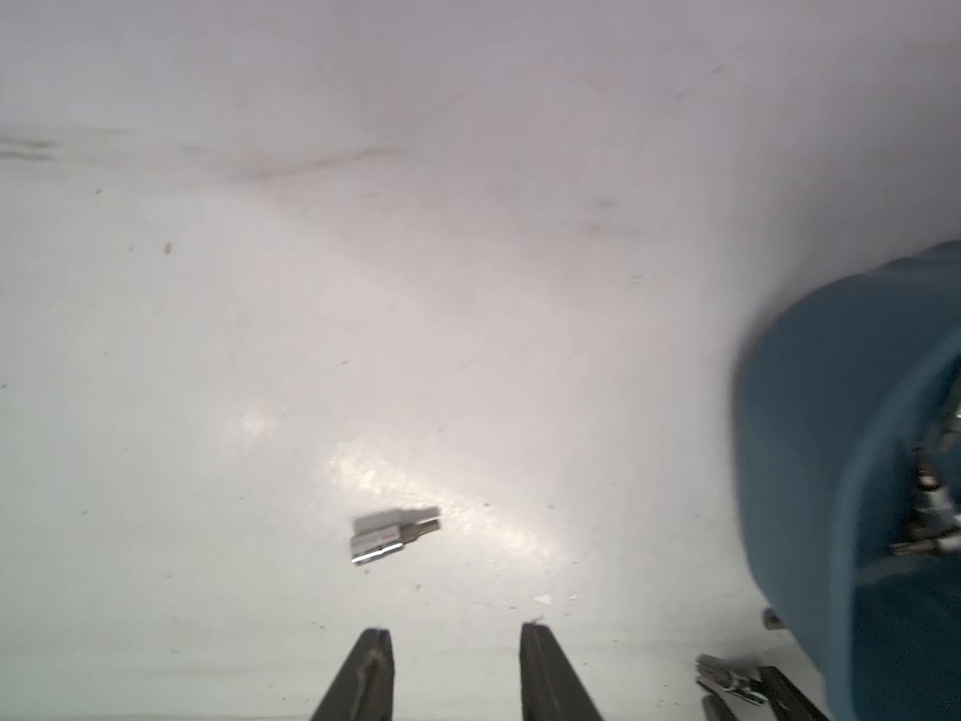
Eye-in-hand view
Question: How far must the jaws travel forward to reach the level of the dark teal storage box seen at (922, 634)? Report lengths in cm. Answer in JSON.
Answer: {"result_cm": 6.3}

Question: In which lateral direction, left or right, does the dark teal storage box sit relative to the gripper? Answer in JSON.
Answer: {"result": "right"}

